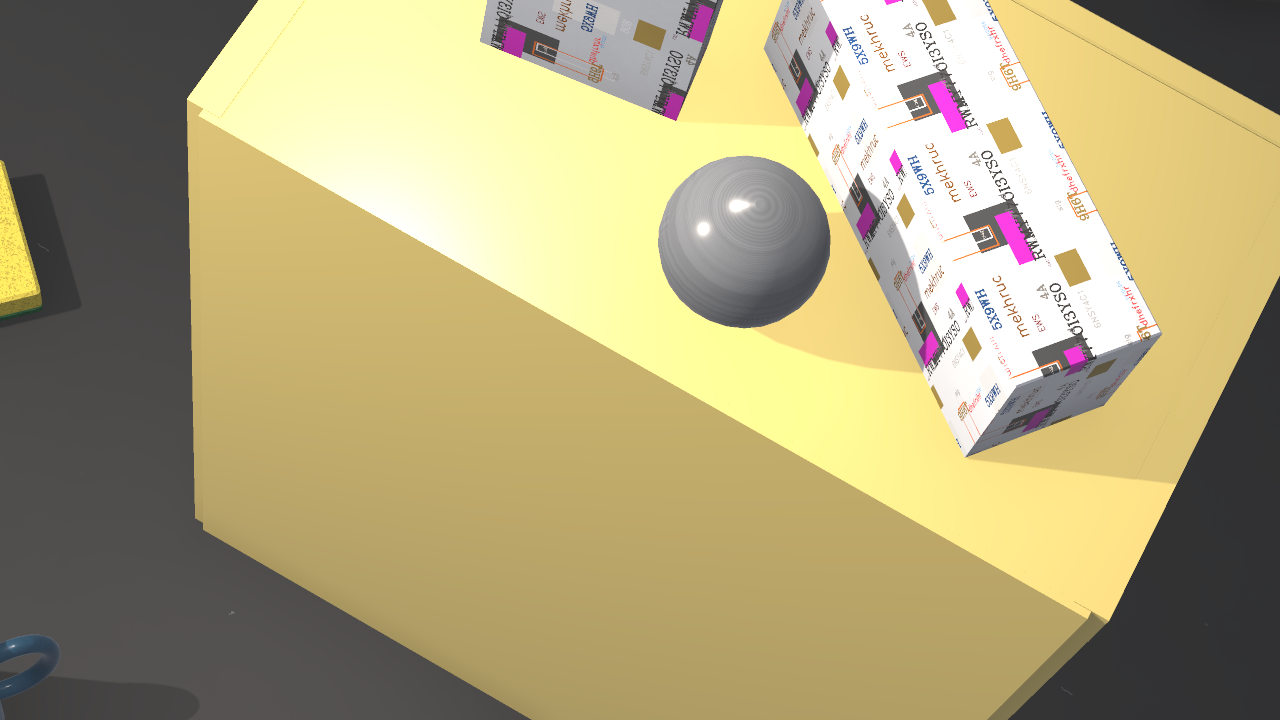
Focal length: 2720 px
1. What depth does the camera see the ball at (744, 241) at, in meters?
Around 1.02 m.
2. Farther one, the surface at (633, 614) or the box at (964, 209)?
The surface at (633, 614).
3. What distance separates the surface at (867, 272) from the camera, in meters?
Around 1.09 m.
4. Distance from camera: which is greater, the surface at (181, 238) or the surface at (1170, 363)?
The surface at (181, 238).
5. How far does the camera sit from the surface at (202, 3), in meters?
Around 1.67 m.
